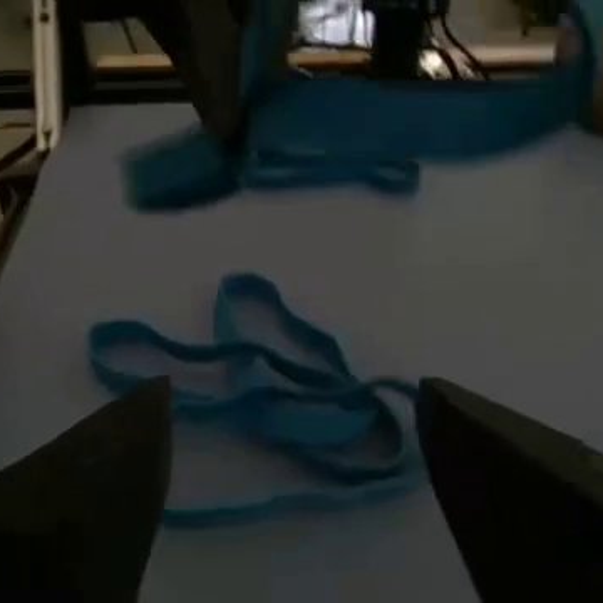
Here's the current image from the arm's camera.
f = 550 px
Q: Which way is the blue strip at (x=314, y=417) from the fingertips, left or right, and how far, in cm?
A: Looks like 2.0 centimeters to the right.
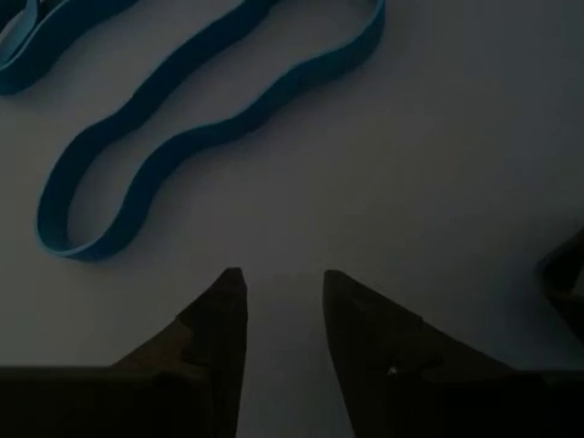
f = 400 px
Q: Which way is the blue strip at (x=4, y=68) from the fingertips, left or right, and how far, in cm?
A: Looks like 12.3 centimeters to the left.
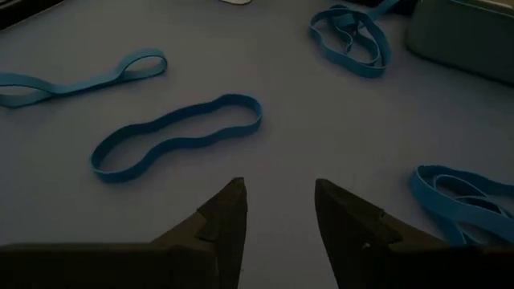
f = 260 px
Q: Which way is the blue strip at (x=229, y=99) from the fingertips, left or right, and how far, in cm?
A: Looks like 4.1 centimeters to the left.
